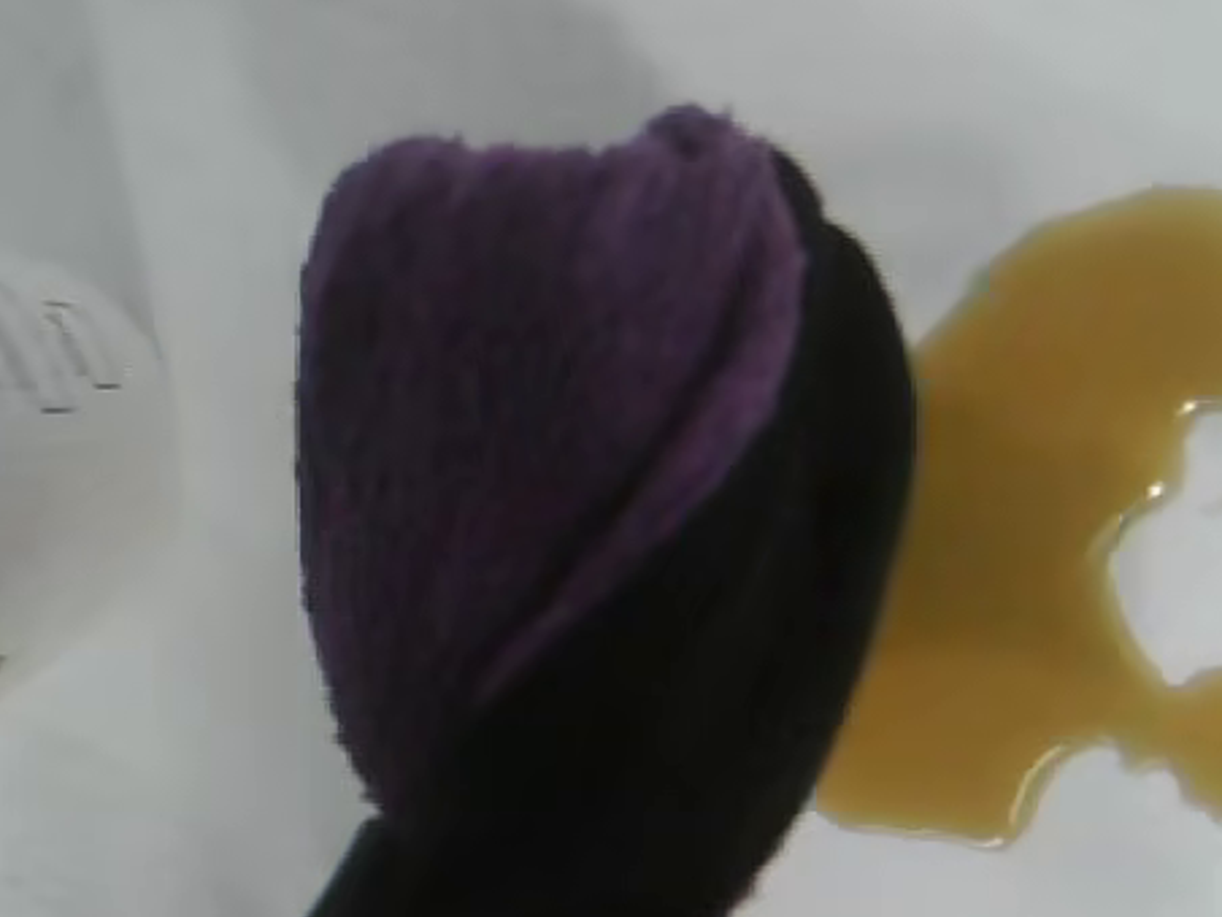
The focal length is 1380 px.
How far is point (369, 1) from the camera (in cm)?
16.7
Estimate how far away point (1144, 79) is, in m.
0.14
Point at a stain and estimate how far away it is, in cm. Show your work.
Pixel: (1147, 309)
Edge pixels: (1076, 215), (1076, 747)
Apparent span = 747 − 215 = 532 px
Physical span ≈ 5.8 cm
Distance from the camera = focal length × physical span / apparent span = 1380 × 5.8 / 532 = 15.0 cm
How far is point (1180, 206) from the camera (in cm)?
14.5
